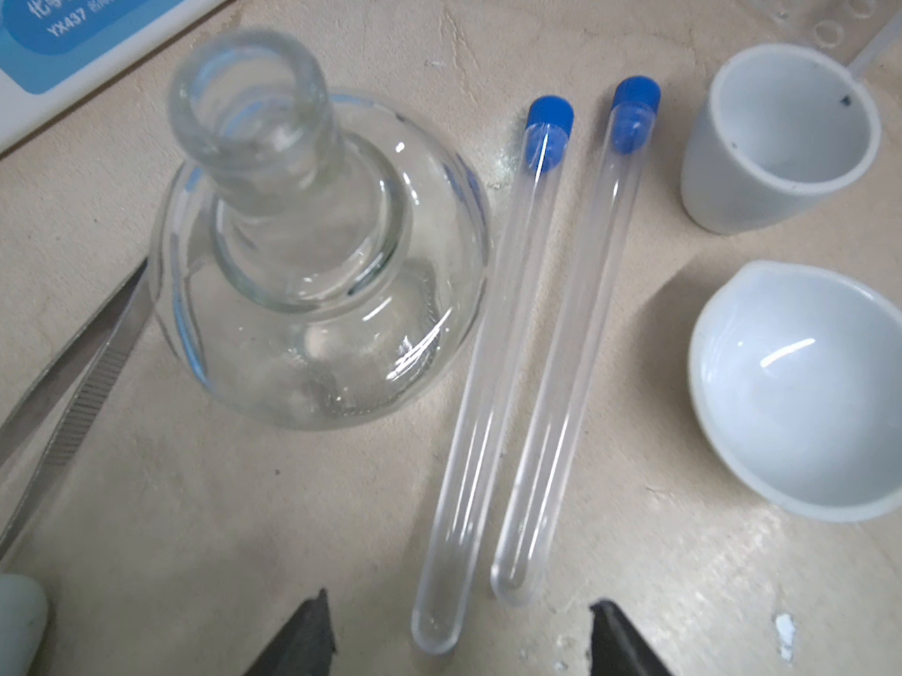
Prompt: What sideways direction in this view does the flask at (315, 267) need to be moved for it to be in line with the gripper?
Response: Right

Prompt: To end up at the dishes at (817, 391), does the flask at (315, 267) have to move farther from the camera or closer to it?
Response: Farther

Prompt: To reach where the test tubes at (494, 377) sits, must the flask at (315, 267) move closer to the camera or farther from the camera?
Response: Farther

Prompt: Which way does the test tubes at (494, 377) have to go in the picture to reach the flask at (315, 267)? Up or down?
Response: Up

